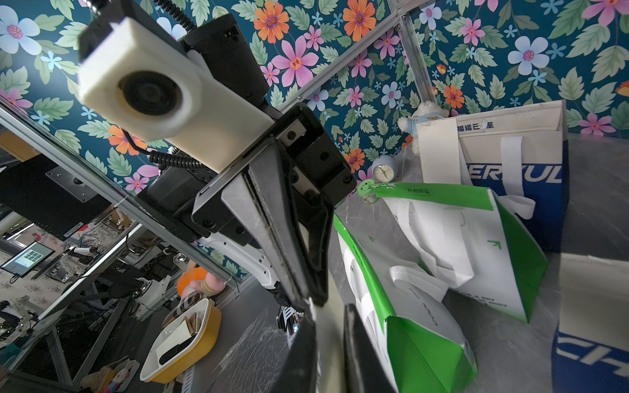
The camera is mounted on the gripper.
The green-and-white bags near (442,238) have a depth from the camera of 12.4 inches.
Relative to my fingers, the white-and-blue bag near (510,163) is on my right.
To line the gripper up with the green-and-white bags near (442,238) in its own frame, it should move 6.5 inches to the right and 4.3 inches down.
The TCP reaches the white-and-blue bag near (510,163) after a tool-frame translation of 10.9 inches to the right, 1.0 inches down and 10.1 inches forward.
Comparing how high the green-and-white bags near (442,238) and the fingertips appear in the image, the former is higher.
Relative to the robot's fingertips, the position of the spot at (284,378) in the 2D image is lower.
